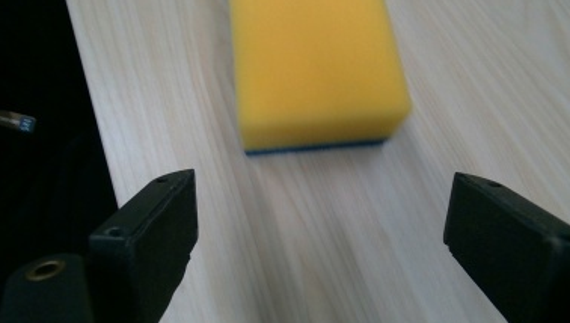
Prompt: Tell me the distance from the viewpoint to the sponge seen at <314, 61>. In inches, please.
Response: 5.3 inches

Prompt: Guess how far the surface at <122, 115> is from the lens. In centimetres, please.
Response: 16.0 centimetres

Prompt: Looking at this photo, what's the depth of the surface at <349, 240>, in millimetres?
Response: 146 millimetres

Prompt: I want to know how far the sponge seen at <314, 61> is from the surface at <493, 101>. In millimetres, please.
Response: 104 millimetres

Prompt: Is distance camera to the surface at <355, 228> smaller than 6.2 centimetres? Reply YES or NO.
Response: NO

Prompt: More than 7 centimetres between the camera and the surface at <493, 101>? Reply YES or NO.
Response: YES

